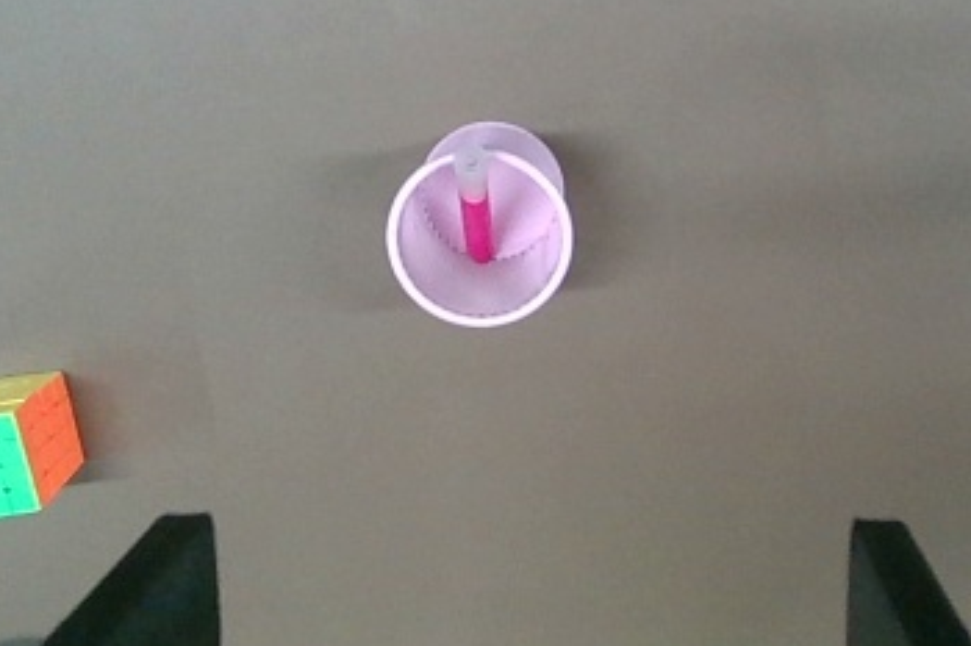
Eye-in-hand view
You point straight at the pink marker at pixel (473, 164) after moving 5 centimeters left and 4 centimeters up.
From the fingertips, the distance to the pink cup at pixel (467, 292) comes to 41 centimeters.
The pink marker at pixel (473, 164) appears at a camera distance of 51 centimeters.
